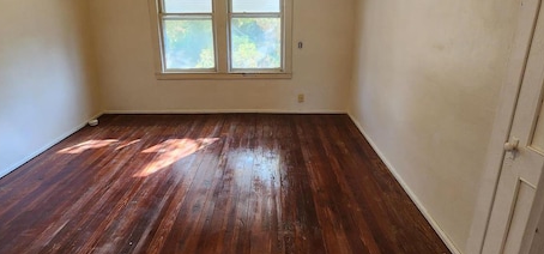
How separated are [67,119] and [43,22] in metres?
1.14

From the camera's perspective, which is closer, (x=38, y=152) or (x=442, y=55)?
(x=442, y=55)

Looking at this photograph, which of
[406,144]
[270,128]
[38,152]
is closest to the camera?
[406,144]

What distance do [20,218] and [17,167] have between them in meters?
1.00

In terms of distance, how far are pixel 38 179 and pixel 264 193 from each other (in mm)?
2006

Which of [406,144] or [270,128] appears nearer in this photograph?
[406,144]

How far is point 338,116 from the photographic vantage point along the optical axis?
15.6 ft

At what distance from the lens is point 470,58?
1.90 metres

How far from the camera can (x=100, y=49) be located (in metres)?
4.48

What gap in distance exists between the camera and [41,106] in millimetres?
3521

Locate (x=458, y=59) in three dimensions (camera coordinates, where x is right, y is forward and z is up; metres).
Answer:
(1.10, 2.03, 0.40)

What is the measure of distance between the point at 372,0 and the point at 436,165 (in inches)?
85.4

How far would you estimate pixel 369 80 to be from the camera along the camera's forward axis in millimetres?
3886

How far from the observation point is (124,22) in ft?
14.2

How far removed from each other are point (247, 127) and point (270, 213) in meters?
1.93

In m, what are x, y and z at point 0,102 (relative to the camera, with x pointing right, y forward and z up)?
(-2.42, 2.94, 0.22)

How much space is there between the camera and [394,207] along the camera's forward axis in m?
2.58

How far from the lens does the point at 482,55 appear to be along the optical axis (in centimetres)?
179

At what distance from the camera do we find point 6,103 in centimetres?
301

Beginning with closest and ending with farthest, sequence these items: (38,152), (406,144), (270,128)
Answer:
(406,144)
(38,152)
(270,128)

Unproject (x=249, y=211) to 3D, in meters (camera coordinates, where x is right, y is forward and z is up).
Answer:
(-0.17, 2.52, -0.62)

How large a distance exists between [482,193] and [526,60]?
0.71 metres
